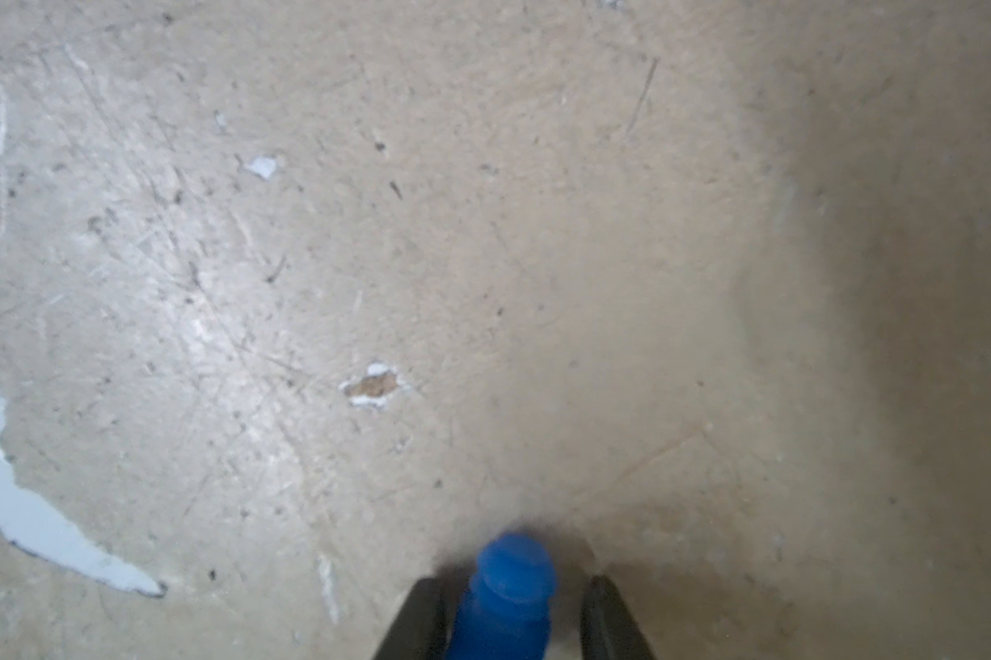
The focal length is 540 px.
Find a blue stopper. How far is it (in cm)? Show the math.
Pixel: (501, 632)
Opposite edges: (457, 613), (549, 632)
Span in pixels = √((549 - 457)² + (632 - 613)²) = 94 px
Actual span ≈ 1.5 cm
Distance = focal length × actual span / span in pixels = 540 × 1.5 / 94 = 8.6 cm
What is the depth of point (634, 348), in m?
0.092
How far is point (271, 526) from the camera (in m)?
0.096
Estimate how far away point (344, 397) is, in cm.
9.3
